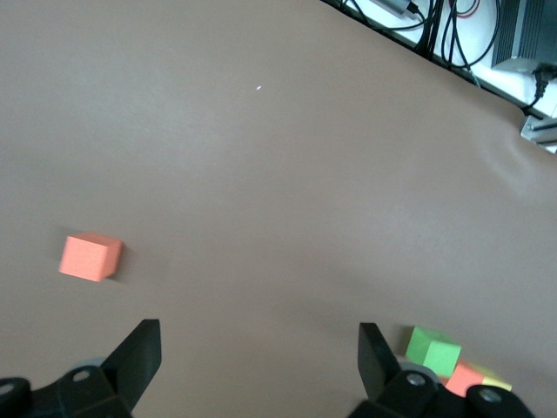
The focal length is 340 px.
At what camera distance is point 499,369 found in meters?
0.67

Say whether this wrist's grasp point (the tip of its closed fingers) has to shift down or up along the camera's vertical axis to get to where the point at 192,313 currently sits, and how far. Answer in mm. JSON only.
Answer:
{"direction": "down", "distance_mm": 121}

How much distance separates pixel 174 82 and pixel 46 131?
0.23 metres

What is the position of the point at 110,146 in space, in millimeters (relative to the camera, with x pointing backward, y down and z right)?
(-574, -113, -293)

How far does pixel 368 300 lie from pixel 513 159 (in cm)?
38.7

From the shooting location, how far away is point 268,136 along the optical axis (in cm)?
59.5

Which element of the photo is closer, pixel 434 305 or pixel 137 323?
pixel 137 323

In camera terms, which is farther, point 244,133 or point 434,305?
point 434,305

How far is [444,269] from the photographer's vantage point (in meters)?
0.65

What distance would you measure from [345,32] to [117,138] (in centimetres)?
43.8

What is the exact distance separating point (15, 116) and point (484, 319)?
0.93 meters

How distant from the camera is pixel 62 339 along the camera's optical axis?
23.34 inches

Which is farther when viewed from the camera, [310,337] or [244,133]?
[310,337]

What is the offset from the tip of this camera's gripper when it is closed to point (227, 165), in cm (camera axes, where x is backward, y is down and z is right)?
(-42.9, -14.6, -8.4)

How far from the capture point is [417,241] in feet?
2.08

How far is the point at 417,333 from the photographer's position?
2.089ft

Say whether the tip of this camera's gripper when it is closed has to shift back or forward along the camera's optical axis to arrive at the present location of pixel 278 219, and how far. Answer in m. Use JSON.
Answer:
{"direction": "forward", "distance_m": 0.444}

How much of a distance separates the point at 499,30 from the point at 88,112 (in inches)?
29.46

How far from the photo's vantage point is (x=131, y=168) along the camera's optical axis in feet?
1.90

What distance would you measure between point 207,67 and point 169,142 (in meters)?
0.14

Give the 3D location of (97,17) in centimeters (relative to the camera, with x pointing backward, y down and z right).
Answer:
(-55.6, -32.4, -30.5)

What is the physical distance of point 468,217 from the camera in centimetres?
64.1

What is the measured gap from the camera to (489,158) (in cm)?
63.5

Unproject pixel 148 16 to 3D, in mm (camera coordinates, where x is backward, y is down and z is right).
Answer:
(-563, -331, -223)

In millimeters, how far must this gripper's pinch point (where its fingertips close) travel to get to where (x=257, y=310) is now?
470
